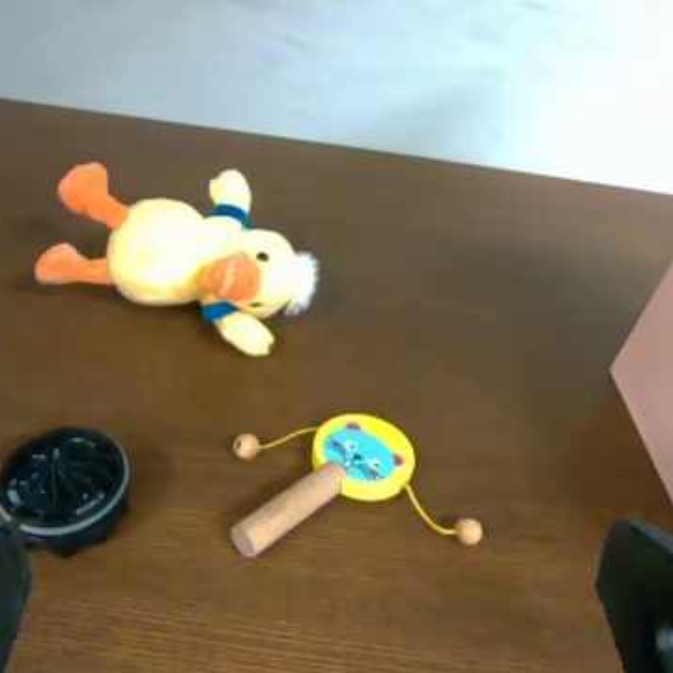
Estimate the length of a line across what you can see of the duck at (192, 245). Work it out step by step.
Real size ≈ 15.2 cm
Edges: (63, 200), (315, 288)
Size in the image = √((315 - 63)² + (288 - 200)²) = 267 px
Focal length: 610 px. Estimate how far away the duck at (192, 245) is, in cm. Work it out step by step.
Depth = focal length · real size / size in the image = 610 · 15.2 / 267 = 34.7 cm
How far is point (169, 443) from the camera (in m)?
0.293
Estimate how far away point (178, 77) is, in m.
0.570
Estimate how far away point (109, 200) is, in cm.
34.6
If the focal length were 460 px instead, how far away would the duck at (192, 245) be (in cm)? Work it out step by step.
Depth = focal length · real size / size in the image = 460 · 15.2 / 267 = 26.2 cm
